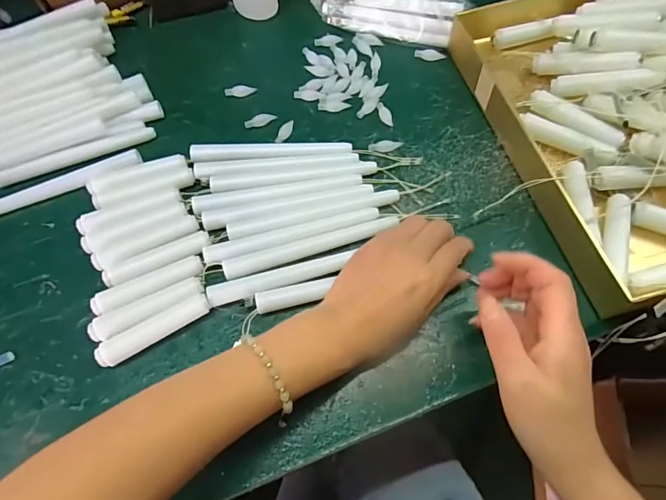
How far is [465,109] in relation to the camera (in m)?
0.43

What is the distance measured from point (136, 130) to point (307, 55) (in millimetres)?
191

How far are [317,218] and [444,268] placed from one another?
124 mm

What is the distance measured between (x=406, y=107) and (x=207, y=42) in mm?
236

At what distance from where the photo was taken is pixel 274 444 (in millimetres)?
312

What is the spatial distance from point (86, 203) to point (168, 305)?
13.0 cm

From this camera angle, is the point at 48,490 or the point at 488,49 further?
the point at 488,49

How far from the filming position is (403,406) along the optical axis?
316mm

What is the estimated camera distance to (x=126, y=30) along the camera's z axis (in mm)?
495

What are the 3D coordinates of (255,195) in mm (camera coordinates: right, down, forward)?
(-69, -48, 384)

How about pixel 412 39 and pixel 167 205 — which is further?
pixel 412 39

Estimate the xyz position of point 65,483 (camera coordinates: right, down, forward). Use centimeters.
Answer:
(-13.0, 11.3, 21.1)

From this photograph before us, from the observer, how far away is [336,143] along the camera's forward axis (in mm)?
409

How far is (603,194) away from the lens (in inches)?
14.46

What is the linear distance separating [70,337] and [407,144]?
33.7 centimetres

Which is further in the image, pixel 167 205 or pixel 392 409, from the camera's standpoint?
pixel 167 205

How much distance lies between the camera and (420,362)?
0.33 m

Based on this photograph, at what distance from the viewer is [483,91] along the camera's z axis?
0.41 meters

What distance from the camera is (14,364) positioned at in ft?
1.14

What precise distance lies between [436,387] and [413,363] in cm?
2.3

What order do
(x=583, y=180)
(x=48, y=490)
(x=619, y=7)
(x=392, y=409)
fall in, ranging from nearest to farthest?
(x=48, y=490) → (x=392, y=409) → (x=583, y=180) → (x=619, y=7)

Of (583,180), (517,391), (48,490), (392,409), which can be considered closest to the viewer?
(48,490)

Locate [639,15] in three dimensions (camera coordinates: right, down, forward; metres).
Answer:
(0.279, -0.213, 0.395)
